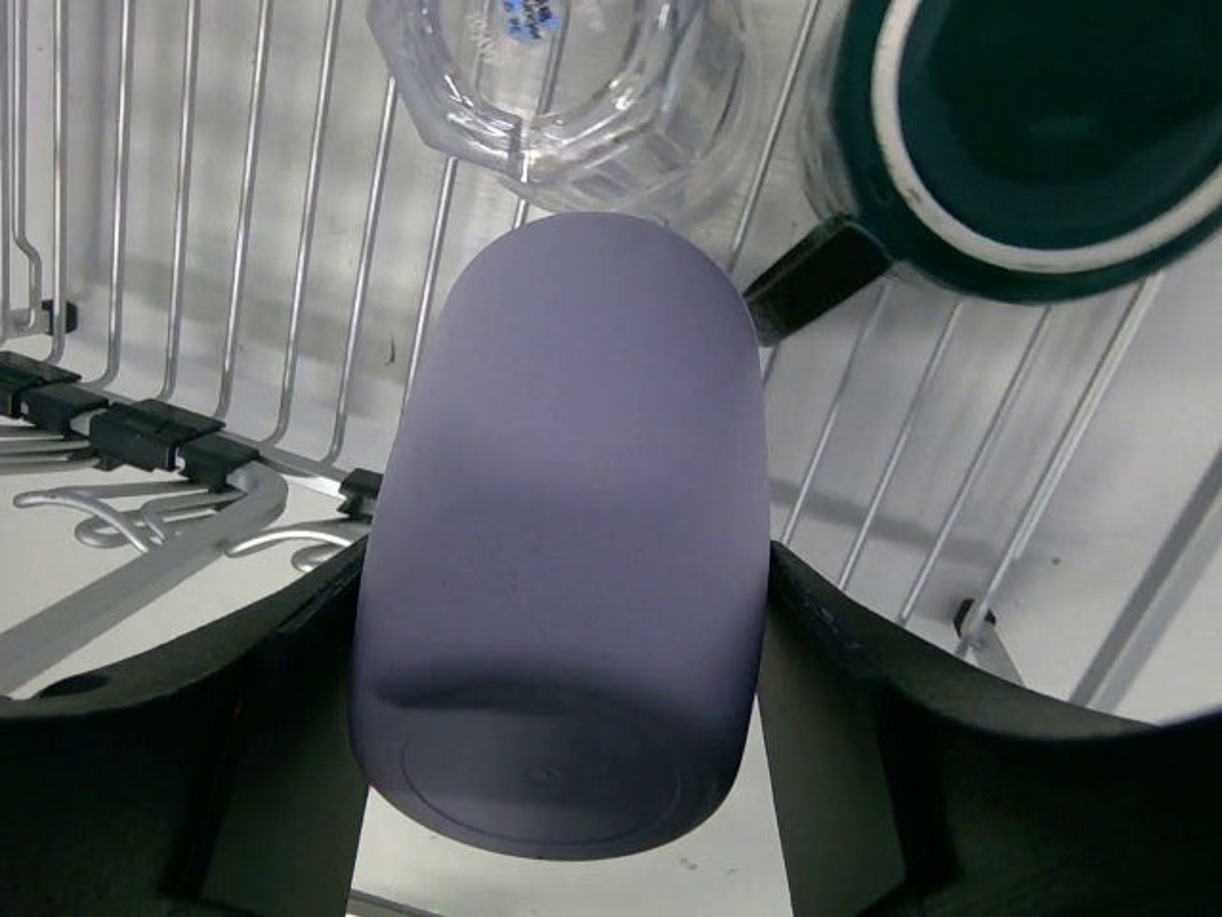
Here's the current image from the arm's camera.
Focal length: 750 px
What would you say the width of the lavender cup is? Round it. I'd estimate 0.06 m.
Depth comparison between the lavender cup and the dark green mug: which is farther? Looks like the dark green mug.
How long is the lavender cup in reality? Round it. My estimate is 0.12 m.
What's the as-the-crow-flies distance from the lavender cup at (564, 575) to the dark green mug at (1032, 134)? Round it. Looks like 0.12 m.
